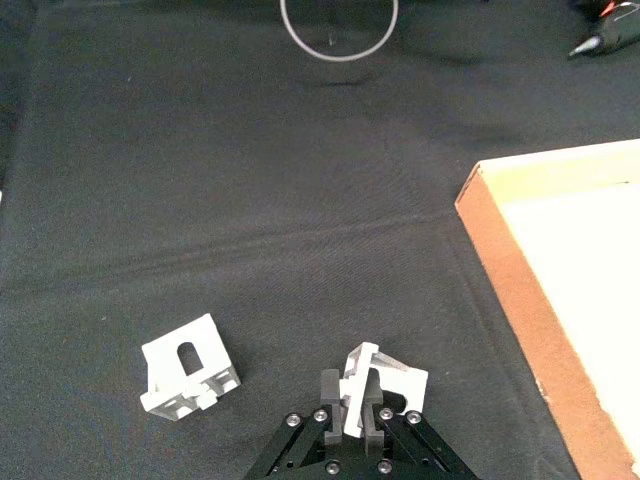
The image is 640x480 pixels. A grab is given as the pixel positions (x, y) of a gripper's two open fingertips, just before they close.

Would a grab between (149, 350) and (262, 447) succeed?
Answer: No

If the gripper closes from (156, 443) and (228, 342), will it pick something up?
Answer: No

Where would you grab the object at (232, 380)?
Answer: [[143, 427], [257, 367]]

